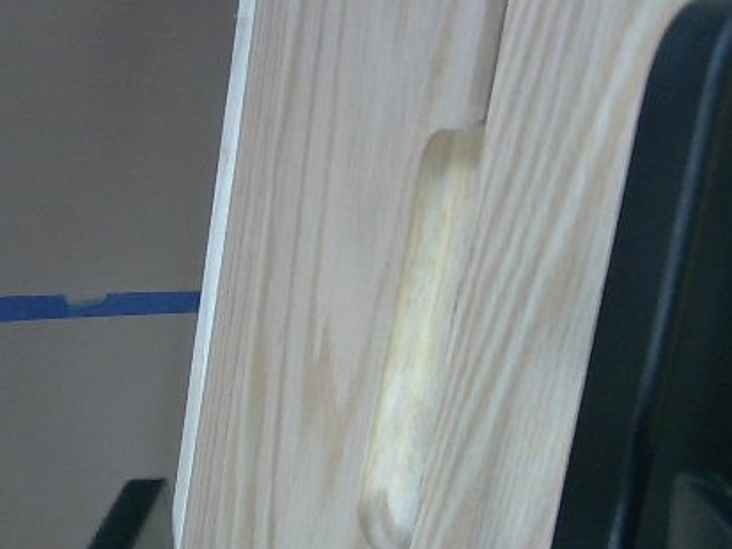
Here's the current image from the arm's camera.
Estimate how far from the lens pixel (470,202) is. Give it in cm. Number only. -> 22.4
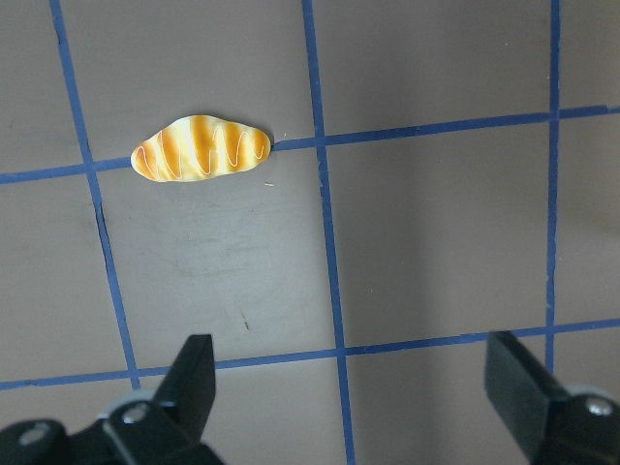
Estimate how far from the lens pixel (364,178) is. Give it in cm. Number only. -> 47.3
